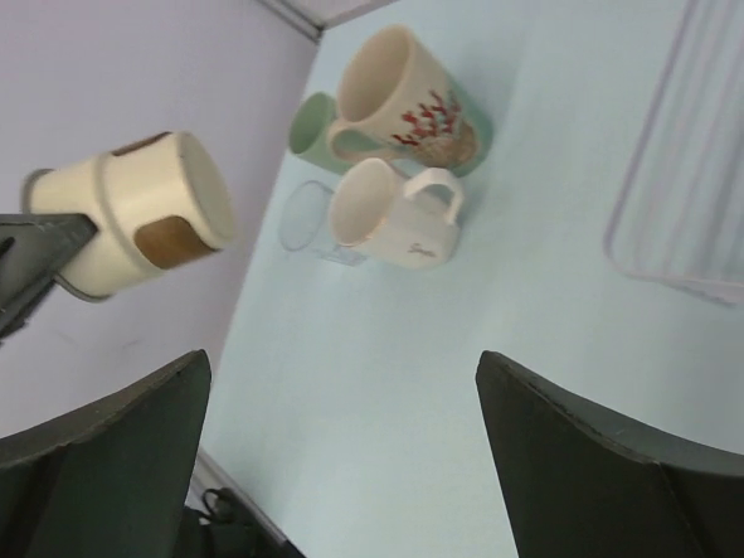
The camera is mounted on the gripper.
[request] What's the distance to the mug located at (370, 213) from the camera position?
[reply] 477 mm
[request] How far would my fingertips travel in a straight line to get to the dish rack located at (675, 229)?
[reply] 306 mm
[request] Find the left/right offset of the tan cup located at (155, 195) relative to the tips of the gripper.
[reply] left by 94 mm
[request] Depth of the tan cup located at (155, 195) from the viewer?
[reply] 244 mm
